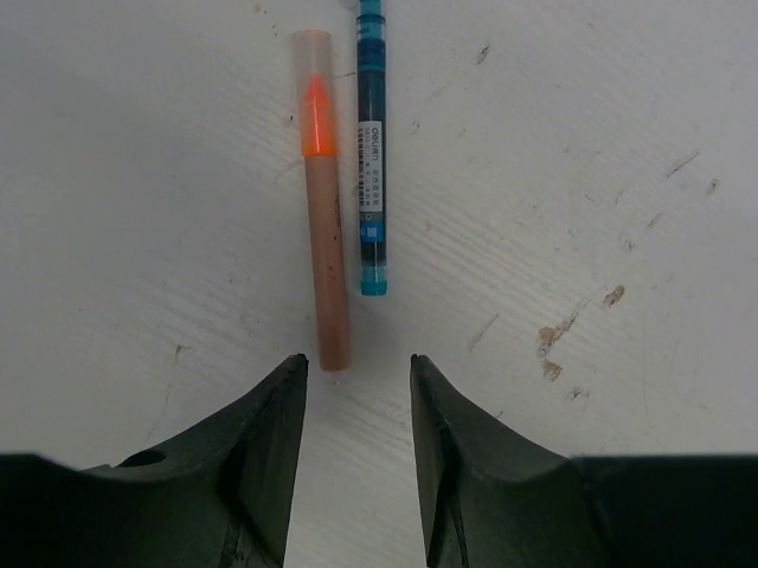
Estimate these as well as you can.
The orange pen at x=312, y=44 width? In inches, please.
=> 0.4
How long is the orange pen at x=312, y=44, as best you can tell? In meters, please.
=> 0.117
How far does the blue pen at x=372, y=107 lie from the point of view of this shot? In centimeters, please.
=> 15.3
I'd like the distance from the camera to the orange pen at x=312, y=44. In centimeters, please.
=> 14.8
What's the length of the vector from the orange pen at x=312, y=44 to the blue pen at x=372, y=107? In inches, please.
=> 1.1
